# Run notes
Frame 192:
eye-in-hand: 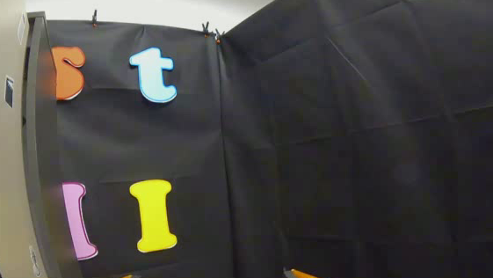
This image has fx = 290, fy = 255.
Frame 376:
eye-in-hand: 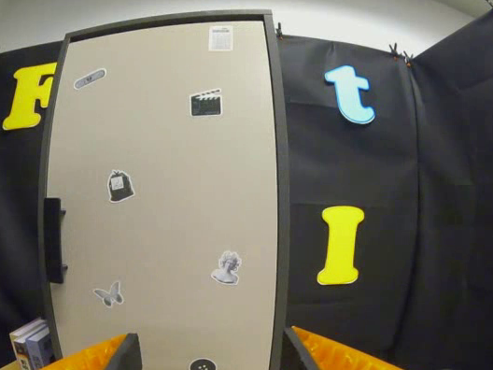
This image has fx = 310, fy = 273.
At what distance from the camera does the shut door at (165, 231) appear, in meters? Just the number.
0.379
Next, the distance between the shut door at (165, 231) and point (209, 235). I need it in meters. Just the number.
0.060
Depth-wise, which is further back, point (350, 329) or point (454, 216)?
point (350, 329)
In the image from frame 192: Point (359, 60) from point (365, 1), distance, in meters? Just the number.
0.200
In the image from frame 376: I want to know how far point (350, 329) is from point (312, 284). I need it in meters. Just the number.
0.290
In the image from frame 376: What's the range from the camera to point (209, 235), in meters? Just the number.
0.385
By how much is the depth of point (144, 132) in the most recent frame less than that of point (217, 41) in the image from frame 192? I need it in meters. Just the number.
0.895
